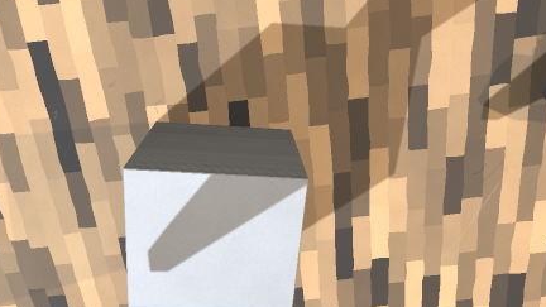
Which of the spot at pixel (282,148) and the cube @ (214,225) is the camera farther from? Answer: The spot at pixel (282,148)
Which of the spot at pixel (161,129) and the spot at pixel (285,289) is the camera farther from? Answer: The spot at pixel (161,129)
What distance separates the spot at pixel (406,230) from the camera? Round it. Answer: 21 cm
